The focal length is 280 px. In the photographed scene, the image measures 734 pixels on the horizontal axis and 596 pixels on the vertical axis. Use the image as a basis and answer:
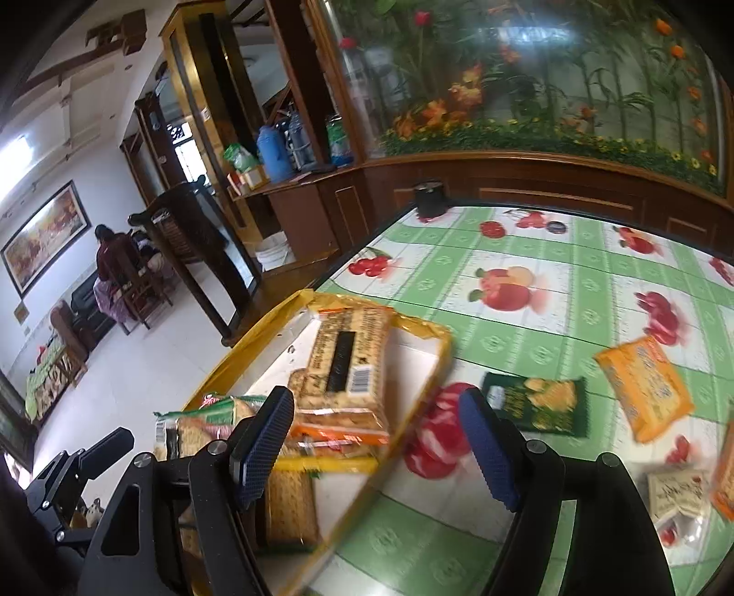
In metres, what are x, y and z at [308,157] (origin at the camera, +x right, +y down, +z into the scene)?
(-0.354, -0.852, 1.319)

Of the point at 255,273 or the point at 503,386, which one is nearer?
the point at 503,386

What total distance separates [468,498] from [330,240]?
4.587 feet

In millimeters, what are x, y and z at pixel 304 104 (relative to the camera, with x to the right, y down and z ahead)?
(-344, -1040, 1069)

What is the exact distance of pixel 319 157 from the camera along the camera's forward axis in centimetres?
126.9

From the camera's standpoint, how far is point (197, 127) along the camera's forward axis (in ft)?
4.556

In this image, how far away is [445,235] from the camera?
413 mm

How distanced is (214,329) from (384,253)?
180.3 centimetres

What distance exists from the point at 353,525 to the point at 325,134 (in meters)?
1.519

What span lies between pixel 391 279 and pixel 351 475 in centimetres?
24.6

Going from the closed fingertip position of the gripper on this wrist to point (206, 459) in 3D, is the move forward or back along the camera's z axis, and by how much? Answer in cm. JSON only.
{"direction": "back", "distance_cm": 6.6}

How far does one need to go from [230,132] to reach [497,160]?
1664 mm

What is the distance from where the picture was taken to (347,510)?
133 mm

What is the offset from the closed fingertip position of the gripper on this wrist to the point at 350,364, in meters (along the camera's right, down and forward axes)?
(-0.018, -0.003, 0.061)

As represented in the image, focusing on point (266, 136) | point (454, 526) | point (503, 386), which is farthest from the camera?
point (266, 136)

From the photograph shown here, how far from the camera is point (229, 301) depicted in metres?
2.011

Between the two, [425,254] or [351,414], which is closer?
[351,414]

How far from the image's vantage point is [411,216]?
1.637ft

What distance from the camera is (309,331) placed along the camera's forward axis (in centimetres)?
31.0

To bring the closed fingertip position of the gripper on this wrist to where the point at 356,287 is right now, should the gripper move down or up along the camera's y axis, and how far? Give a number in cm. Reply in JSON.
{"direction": "up", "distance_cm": 7.3}

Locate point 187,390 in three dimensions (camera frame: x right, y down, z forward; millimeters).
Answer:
(-1118, 448, 1377)

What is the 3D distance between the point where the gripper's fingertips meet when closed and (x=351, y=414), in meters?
0.044

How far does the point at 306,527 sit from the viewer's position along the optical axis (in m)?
0.143

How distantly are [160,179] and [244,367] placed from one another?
3602 mm

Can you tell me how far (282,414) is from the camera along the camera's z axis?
9.8cm

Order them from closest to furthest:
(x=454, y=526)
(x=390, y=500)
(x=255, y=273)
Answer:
(x=454, y=526), (x=390, y=500), (x=255, y=273)

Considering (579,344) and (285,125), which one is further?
(285,125)
